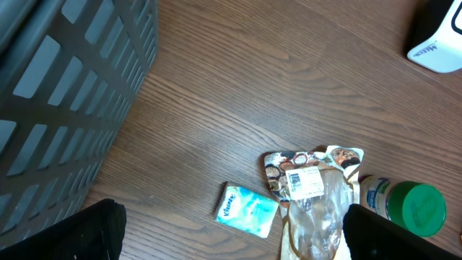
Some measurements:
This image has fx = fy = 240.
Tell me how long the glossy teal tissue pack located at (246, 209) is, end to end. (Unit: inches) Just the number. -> 2.9
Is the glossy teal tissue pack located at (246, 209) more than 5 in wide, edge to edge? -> no
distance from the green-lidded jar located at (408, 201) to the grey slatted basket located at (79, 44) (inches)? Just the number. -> 14.5
